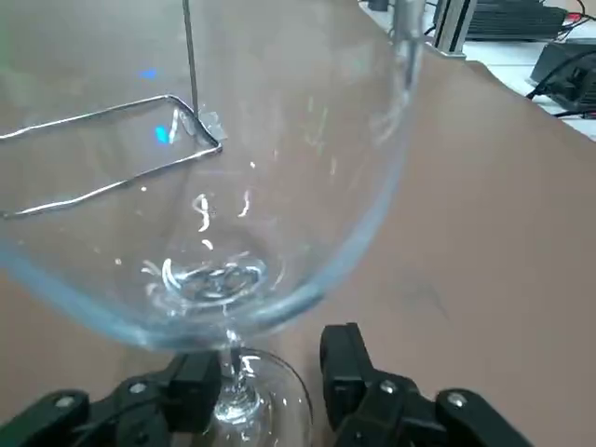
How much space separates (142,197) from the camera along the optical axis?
0.876 ft

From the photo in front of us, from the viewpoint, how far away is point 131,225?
0.816 ft

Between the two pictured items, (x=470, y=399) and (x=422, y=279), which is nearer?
(x=470, y=399)

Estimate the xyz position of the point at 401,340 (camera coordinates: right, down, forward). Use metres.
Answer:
(0.056, 0.062, 0.198)

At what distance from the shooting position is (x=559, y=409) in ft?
0.571

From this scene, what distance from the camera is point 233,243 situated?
24.6 cm

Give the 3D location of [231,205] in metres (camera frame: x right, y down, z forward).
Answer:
(-0.052, -0.016, 0.269)

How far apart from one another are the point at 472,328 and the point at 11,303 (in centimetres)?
26.2

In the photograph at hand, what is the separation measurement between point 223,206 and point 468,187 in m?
0.211

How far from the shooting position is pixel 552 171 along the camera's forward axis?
0.344 metres

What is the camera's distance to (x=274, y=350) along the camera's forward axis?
0.618ft

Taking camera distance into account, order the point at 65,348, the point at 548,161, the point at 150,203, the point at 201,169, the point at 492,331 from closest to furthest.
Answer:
1. the point at 65,348
2. the point at 492,331
3. the point at 150,203
4. the point at 201,169
5. the point at 548,161

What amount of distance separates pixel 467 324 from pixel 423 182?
14.6 centimetres

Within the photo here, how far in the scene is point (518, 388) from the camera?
0.180 meters

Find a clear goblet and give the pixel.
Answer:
(233, 186)

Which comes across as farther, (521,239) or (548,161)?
(548,161)

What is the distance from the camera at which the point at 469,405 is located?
0.306 ft

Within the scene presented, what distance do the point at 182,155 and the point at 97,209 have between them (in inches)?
3.17
